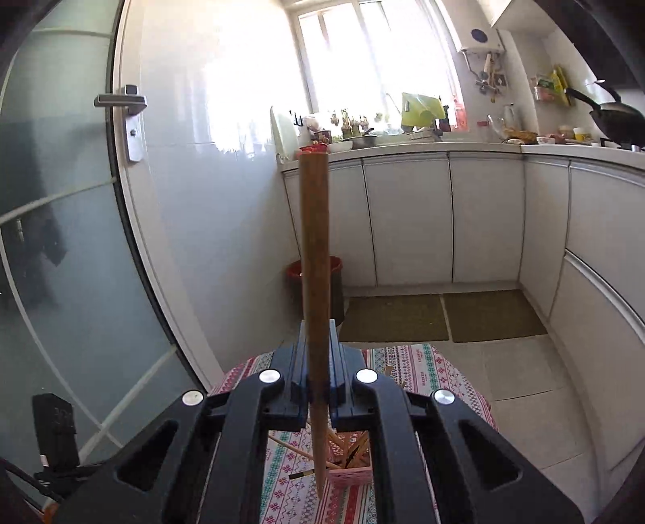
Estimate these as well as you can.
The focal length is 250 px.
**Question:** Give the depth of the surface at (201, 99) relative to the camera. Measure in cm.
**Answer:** The depth is 62.0 cm.

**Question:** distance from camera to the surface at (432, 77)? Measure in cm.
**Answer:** I'd say 119.3 cm.

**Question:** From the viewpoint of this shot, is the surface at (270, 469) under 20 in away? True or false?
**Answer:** True

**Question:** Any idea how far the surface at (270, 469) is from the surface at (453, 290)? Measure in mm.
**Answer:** They're about 1169 mm apart.

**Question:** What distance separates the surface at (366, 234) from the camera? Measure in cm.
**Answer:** Maybe 118.2 cm.

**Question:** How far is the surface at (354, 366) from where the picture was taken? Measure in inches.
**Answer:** I'd say 3.7 in.

